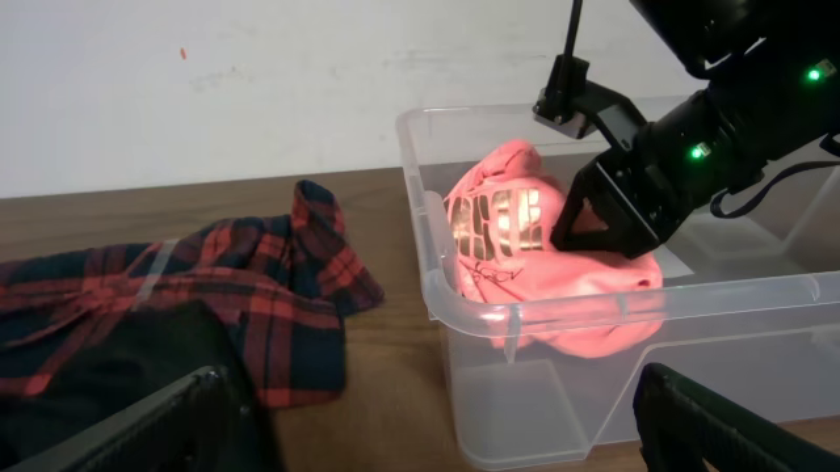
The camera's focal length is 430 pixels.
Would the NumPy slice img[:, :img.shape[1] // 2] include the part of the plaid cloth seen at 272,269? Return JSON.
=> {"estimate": "yes"}
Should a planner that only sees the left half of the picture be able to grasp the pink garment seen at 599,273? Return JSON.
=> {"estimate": "no"}
